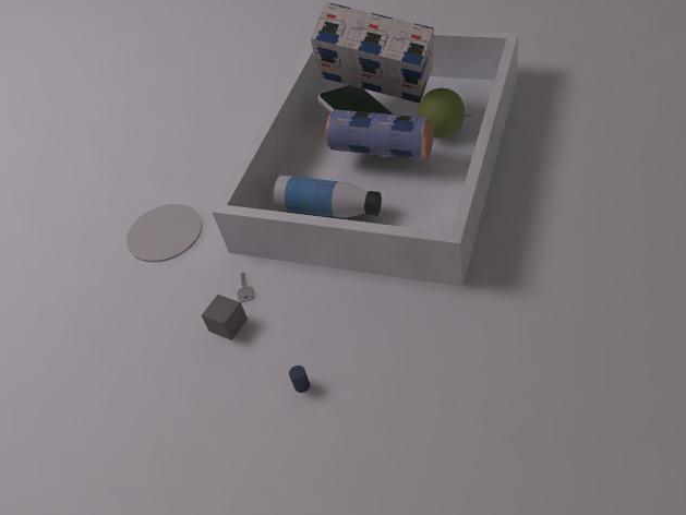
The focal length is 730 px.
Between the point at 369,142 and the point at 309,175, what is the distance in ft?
0.363

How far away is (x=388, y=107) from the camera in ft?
3.530

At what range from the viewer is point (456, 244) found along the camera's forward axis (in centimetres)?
79.2

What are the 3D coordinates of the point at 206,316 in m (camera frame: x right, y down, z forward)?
(-0.153, 0.067, 0.832)

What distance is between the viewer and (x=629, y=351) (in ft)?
2.473

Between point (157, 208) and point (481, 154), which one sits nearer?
point (481, 154)

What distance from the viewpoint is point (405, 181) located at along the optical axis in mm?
968

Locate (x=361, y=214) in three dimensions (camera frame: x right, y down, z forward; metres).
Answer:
(0.024, -0.055, 0.941)

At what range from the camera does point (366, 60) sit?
94.4cm

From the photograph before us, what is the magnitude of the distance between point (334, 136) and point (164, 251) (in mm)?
264

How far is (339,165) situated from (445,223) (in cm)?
18.6

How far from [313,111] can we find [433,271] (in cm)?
37.8

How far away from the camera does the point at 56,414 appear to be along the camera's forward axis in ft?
2.686

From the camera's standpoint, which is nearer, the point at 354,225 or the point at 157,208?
the point at 354,225

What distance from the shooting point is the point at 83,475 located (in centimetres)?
76.4

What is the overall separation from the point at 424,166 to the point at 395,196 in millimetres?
67

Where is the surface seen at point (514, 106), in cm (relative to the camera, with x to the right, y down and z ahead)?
(24.4, -21.5, 103.8)

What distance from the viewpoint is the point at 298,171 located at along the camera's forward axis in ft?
3.327

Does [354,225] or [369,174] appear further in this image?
[369,174]

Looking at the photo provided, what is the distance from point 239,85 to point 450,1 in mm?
390

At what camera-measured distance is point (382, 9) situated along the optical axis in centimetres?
126.0
